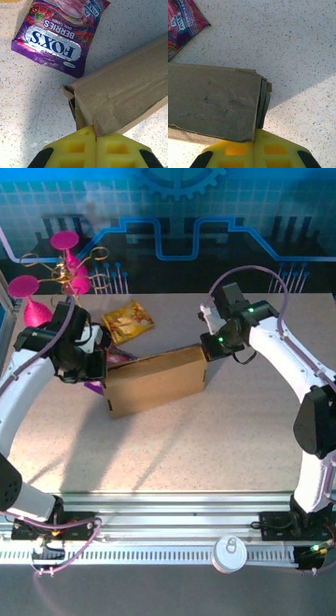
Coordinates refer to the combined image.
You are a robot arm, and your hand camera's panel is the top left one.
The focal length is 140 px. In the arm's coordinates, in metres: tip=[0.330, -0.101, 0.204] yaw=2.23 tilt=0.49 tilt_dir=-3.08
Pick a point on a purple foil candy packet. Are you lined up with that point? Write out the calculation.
Purple foil candy packet: at (57, 35)
Going straight down, the gripper lands at: (69, 93)
Offset right in the image ~ -0.022 m
Offset up in the image ~ 0.107 m
Image right, in the arm's axes = (cos(yaw), sin(yaw)) = (cos(2.23), sin(2.23)) = (-0.612, 0.790)
Image up, in the arm's axes = (-sin(yaw), cos(yaw)) = (-0.790, -0.612)
Move = offset right * image right + offset up * image up = -0.022 * (-0.612, 0.790) + 0.107 * (-0.790, -0.612) = (-0.071, -0.083) m
Goal = tip + move = (0.330, -0.101) + (-0.071, -0.083) = (0.259, -0.184) m
Length of the move = sqrt((-0.071)**2 + (-0.083)**2) = 0.109 m
Lined up (within 0.02 m)? 0.109 >= 0.02, so no
